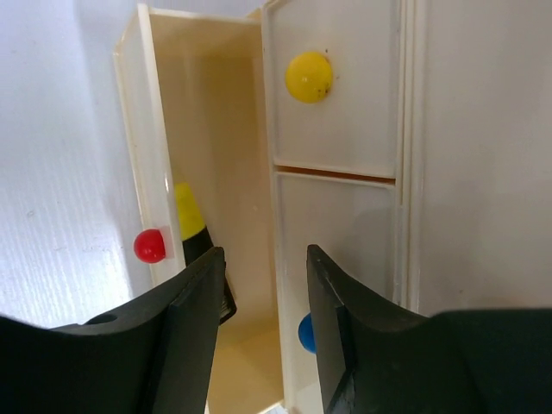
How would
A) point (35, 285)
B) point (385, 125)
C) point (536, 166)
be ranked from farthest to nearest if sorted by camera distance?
point (35, 285) → point (385, 125) → point (536, 166)

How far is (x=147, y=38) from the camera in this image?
0.445 feet

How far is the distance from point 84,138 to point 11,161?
3.8 cm

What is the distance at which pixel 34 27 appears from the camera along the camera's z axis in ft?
0.577

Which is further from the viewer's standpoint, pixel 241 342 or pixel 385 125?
pixel 241 342

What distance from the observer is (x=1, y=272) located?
0.607ft

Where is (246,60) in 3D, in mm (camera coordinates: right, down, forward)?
(-22, -102, 234)

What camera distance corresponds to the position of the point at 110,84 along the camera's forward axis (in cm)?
19.9

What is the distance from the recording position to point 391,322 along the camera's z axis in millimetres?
70

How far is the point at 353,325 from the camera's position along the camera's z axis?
2.60 inches

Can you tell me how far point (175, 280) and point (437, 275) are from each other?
0.264ft

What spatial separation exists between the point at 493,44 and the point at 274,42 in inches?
3.89

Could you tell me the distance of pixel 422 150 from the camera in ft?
0.334

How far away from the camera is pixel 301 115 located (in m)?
0.148

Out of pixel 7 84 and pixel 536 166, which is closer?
pixel 536 166

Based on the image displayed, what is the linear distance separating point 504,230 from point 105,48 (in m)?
0.215

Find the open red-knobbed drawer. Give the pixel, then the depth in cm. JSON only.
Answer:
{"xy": [216, 129], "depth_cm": 23.7}

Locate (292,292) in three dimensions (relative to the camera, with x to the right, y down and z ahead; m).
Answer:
(0.008, 0.044, 0.180)

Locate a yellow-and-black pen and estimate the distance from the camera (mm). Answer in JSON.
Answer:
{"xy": [191, 228], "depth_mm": 225}
